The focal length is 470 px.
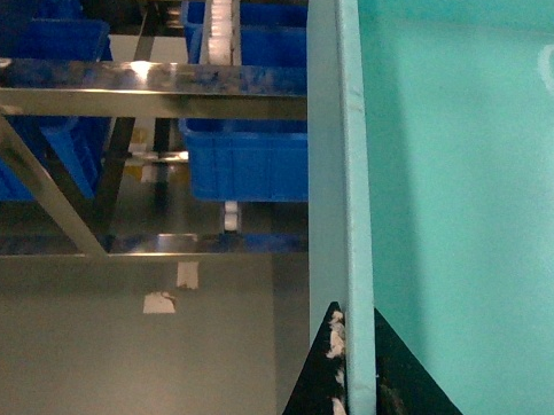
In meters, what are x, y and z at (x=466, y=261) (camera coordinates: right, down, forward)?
(0.075, 0.022, 0.179)

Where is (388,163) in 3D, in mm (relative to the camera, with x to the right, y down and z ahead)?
(46, -18, 190)

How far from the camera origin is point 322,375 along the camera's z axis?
0.07 meters

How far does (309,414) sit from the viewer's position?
0.07 meters

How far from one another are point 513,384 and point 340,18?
5.77 inches

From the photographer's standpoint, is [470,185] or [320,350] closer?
[320,350]

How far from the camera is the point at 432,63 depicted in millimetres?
207

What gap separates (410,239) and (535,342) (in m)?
0.06

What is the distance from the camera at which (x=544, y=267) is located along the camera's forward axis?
18.1 cm

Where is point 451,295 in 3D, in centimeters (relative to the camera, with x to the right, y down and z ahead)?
(6.7, 3.4, 17.4)

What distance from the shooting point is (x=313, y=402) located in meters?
0.07

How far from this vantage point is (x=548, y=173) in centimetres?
19.5

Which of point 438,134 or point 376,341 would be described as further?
point 438,134

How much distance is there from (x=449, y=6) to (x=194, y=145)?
1.721ft

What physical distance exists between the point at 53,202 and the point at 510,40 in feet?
2.27

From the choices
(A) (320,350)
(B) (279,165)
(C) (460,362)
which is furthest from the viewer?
(B) (279,165)

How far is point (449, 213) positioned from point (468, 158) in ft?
0.09

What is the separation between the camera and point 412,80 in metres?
0.20

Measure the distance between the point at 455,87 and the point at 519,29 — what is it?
5.0 centimetres

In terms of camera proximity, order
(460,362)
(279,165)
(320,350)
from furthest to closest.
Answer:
(279,165)
(460,362)
(320,350)

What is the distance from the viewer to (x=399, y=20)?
21.3 centimetres

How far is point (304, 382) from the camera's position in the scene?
2.81 inches

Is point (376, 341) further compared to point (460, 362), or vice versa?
point (460, 362)
